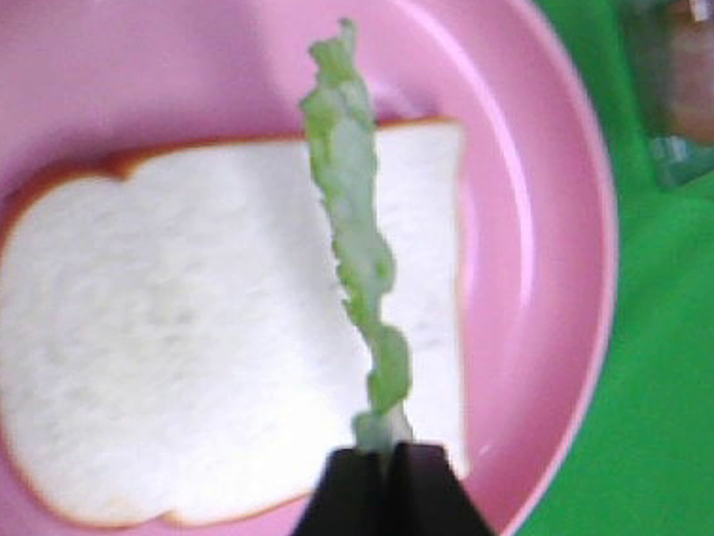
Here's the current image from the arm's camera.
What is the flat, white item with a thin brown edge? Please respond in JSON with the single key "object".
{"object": "slice of bread"}

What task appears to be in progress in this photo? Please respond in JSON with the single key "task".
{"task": "assembling a sandwich"}

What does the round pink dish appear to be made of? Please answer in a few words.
Smooth, glossy plastic

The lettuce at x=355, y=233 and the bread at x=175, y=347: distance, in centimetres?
12.0 cm

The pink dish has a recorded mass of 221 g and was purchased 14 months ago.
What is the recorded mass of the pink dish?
The recorded mass of the pink dish is 221 g.

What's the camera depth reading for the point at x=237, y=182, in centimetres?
24.2 cm

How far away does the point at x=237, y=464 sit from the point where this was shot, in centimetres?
25.0 cm

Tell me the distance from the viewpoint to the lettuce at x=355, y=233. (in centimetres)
13.3 cm

